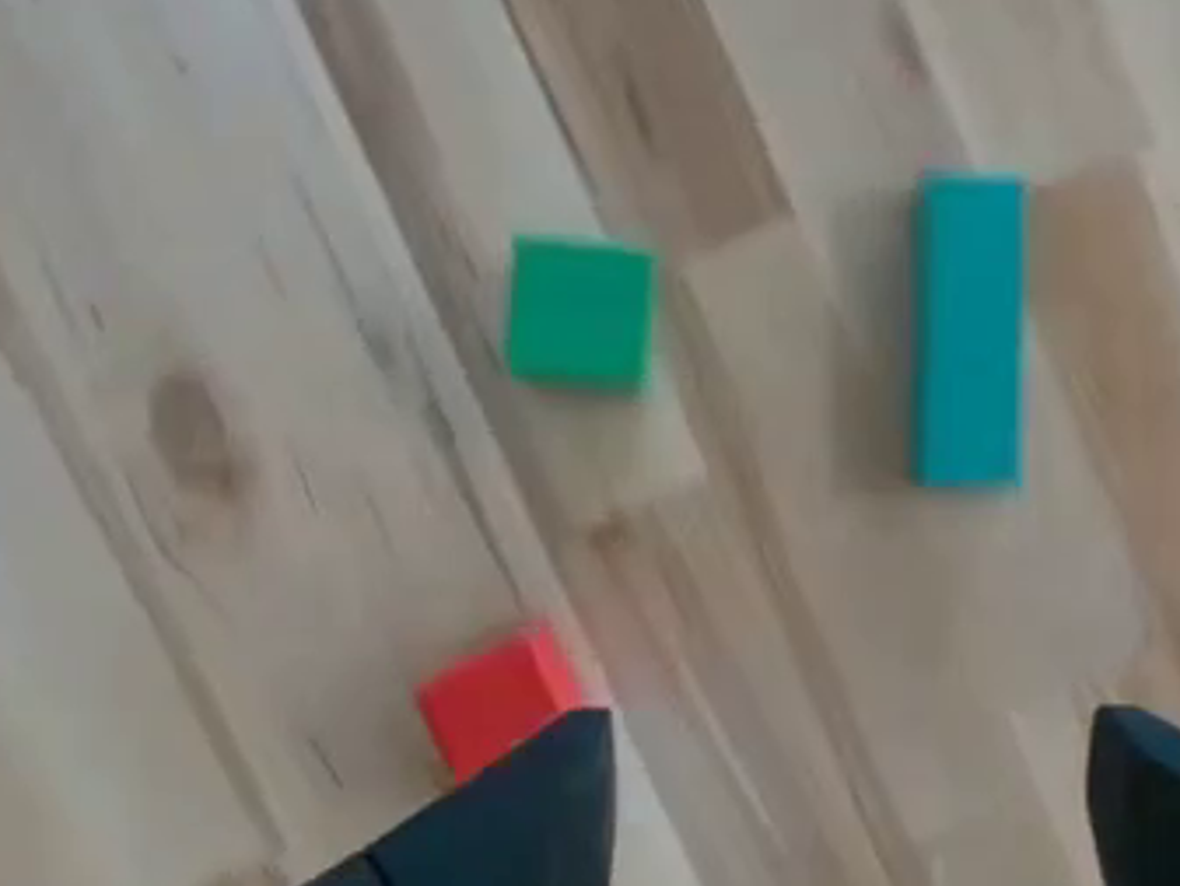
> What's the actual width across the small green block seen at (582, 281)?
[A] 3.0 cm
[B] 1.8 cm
A
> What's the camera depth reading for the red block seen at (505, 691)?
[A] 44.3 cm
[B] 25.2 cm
B
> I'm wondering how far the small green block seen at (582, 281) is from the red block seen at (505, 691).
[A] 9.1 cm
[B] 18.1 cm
A
